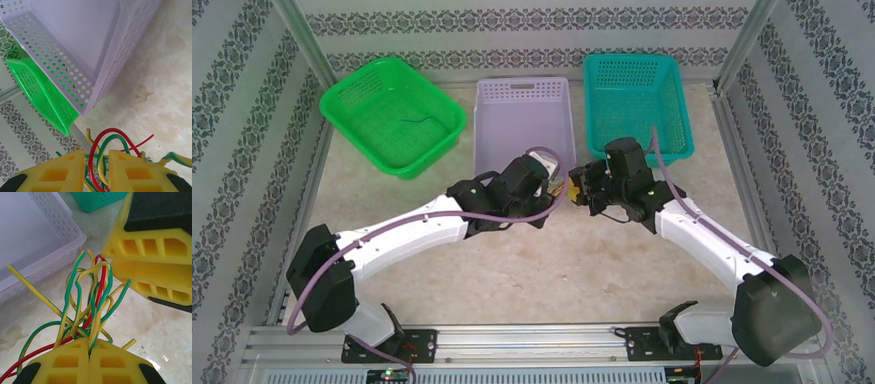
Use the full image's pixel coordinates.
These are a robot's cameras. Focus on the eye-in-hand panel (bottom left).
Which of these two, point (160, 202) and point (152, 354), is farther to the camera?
point (152, 354)

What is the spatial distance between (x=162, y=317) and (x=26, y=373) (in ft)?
0.88

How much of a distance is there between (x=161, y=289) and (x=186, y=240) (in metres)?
0.05

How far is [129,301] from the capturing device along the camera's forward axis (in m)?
0.28

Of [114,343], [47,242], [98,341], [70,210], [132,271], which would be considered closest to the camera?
[98,341]

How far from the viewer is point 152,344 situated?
0.27 metres

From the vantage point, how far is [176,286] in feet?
0.30

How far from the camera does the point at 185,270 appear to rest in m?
0.09

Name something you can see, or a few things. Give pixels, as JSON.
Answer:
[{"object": "cables", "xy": [92, 292]}]

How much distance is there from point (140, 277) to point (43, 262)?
12.7 cm

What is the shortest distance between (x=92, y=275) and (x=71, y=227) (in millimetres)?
144

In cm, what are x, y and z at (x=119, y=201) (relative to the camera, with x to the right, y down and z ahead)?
(5.0, -18.5, 34.0)

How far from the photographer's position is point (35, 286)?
0.26 metres

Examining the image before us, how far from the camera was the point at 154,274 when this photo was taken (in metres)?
0.10

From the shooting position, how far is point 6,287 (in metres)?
0.17

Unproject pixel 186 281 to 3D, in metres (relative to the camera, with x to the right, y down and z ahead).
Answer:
(0.050, -0.004, 0.090)

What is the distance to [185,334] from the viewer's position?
28.1cm
